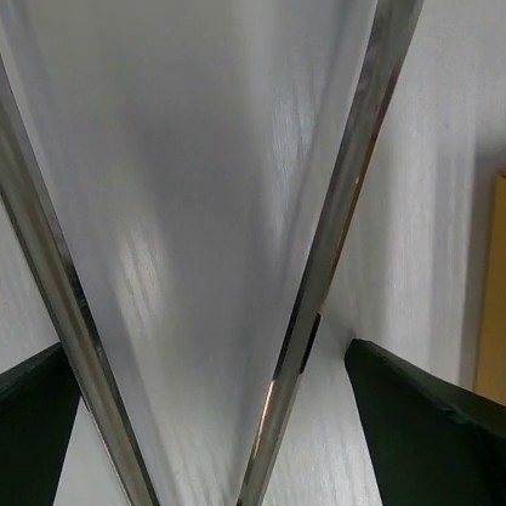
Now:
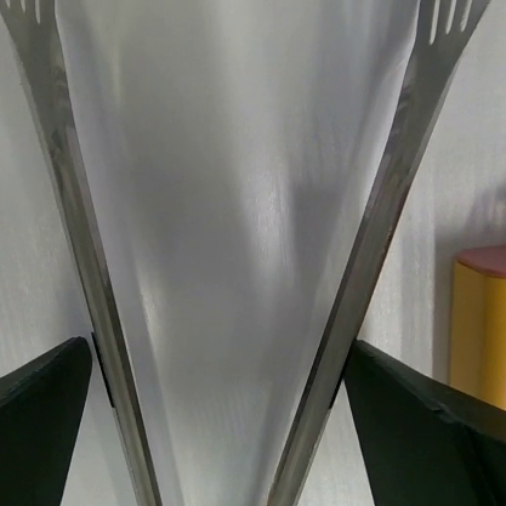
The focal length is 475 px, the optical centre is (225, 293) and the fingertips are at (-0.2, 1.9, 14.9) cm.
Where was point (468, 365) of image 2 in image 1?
out of view
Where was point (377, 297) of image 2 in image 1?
[406, 220]
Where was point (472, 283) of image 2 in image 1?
out of view
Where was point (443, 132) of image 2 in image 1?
[487, 21]
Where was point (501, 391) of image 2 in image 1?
out of view
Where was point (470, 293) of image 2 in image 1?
out of view
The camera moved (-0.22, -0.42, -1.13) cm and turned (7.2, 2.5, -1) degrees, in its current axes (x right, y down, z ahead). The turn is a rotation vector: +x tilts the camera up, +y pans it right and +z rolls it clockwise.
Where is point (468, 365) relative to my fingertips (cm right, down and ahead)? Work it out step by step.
In image 1: out of view, so can't triangulate
Depth by eye ≈ 13.8 cm
Right of the camera = (x - centre x) * depth / focal length = (468 - 225) * 13.8 / 475 = 7.1 cm
Down from the camera = (y - centre y) * depth / focal length = (365 - 293) * 13.8 / 475 = 2.1 cm
From the fingertips = (right, down, depth) - fingertips = (7.1, 2.1, 13.8) - (-0.2, 1.9, 14.9) = (7.3, 0.2, -1.1) cm
Between the fingers? no
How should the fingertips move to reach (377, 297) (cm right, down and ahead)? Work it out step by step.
In image 1: (406, 220)
Lens distortion: small, but the point shifts too little to triangulate reliably
Depth by eye ≈ 14.8 cm
Right of the camera = (x - centre x) * depth / focal length = (377 - 225) * 14.8 / 475 = 4.7 cm
Down from the camera = (y - centre y) * depth / focal length = (297 - 293) * 14.8 / 475 = 0.1 cm
From the fingertips = (right, down, depth) - fingertips = (4.7, 0.1, 14.8) - (-0.2, 1.9, 14.9) = (4.9, -1.8, -0.1) cm
Between the fingers? maybe
